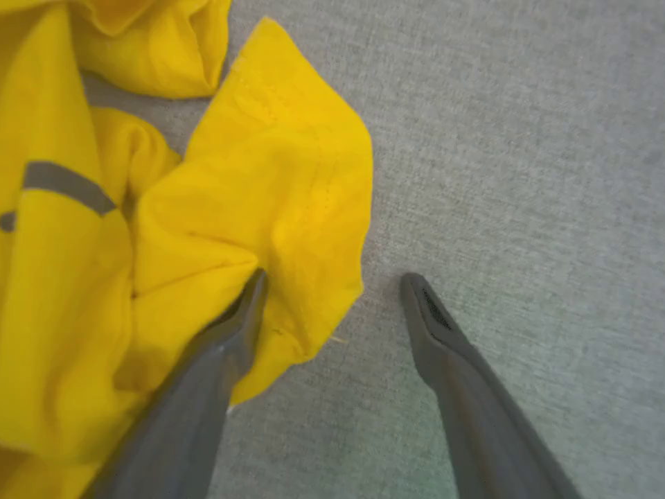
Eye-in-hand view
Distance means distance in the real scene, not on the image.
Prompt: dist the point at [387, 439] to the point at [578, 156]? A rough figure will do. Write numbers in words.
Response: four inches

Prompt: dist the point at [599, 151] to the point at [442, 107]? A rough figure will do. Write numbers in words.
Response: two inches

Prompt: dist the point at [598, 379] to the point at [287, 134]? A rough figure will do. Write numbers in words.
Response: four inches

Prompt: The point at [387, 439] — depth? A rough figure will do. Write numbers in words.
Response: four inches

